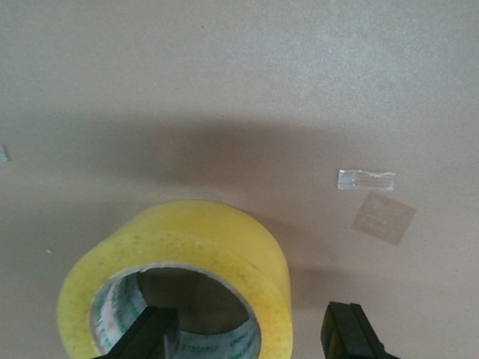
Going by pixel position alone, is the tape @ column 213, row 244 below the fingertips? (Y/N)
N.
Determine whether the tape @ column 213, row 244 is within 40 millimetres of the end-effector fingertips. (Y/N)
N.
